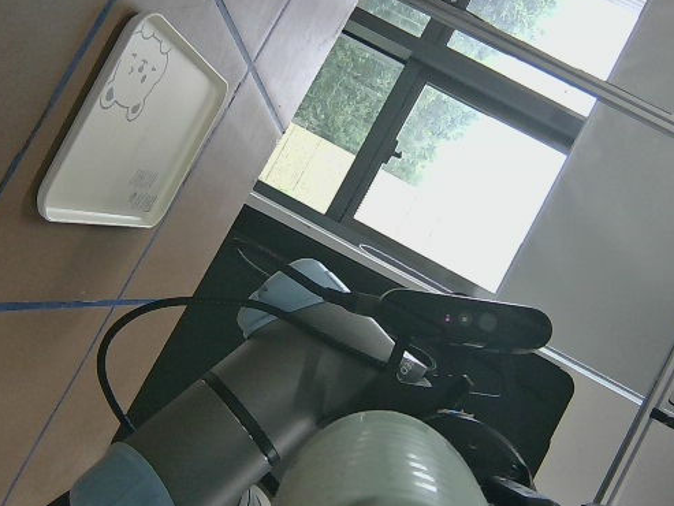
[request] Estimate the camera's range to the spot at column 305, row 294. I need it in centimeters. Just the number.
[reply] 48.2
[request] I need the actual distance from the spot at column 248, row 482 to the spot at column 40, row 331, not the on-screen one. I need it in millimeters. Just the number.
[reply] 433
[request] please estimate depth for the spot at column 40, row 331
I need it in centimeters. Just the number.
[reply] 73.0
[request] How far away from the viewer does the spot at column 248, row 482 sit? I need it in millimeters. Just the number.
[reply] 406
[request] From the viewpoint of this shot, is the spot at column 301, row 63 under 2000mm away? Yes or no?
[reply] yes
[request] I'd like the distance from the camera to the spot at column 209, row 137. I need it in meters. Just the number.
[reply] 0.920
